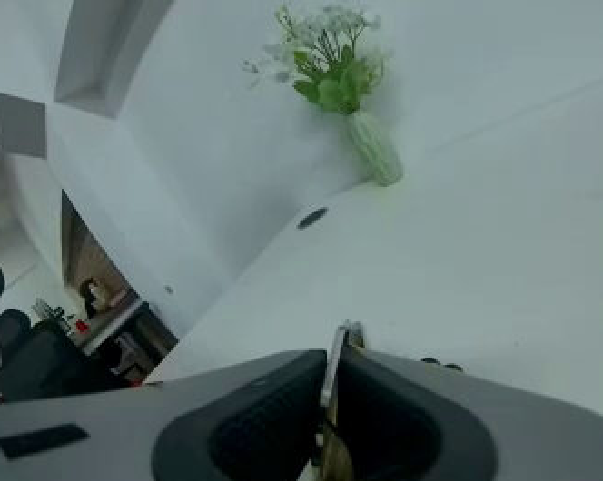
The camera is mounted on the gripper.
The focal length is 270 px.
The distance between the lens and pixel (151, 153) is 843 mm.
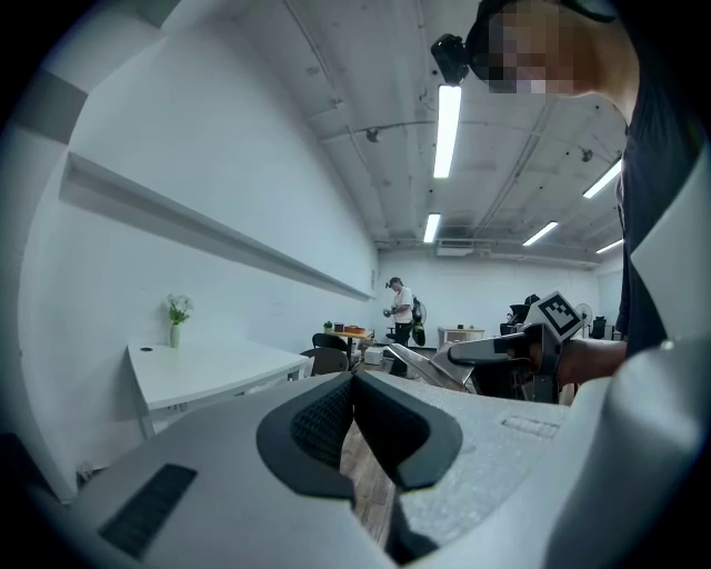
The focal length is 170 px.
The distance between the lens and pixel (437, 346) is 4347 mm.
